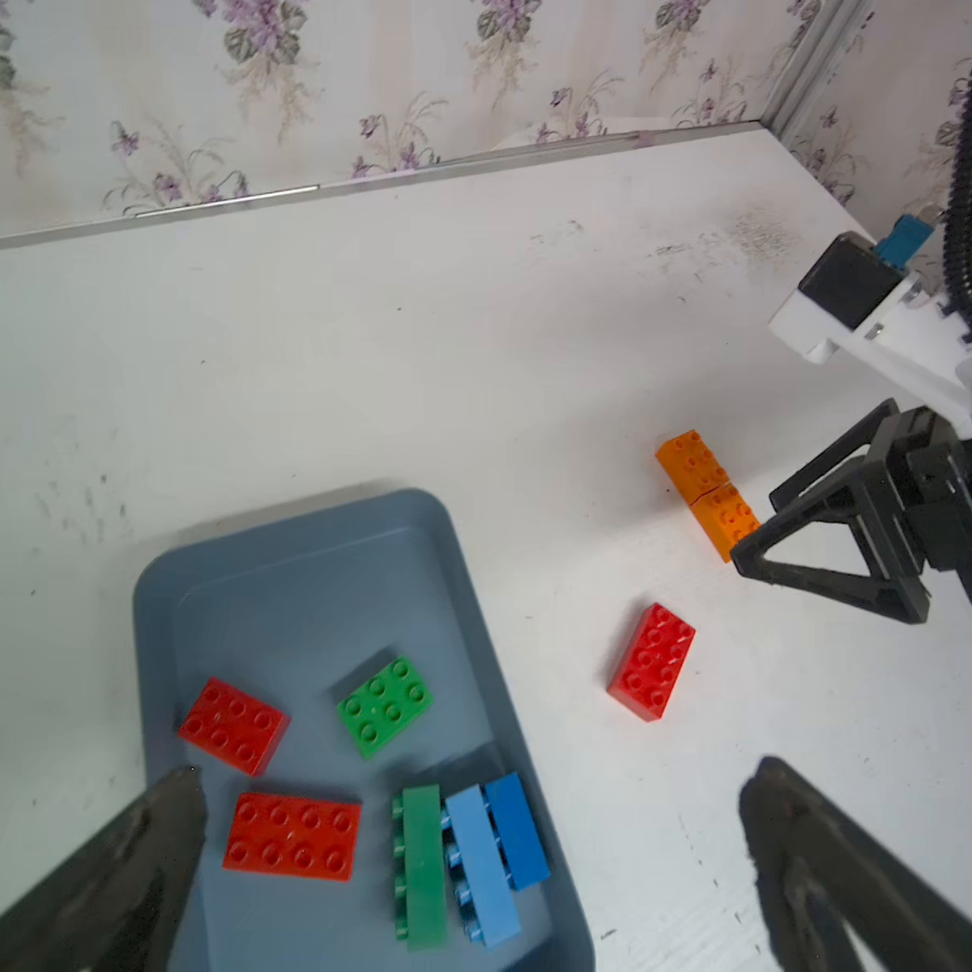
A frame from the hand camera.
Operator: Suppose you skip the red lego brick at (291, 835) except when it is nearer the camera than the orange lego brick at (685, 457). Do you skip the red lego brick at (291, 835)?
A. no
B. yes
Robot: A.
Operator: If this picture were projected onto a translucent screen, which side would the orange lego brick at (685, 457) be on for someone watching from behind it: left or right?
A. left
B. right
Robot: A.
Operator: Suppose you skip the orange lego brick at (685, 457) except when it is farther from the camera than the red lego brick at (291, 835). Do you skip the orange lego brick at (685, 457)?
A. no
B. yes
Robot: A.
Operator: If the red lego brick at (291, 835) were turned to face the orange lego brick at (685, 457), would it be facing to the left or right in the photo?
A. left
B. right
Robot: B.
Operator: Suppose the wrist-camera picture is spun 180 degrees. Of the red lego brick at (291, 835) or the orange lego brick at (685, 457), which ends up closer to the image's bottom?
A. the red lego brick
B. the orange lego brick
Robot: B.
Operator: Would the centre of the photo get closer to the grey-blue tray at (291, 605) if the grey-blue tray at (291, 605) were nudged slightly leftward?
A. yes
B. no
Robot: B.
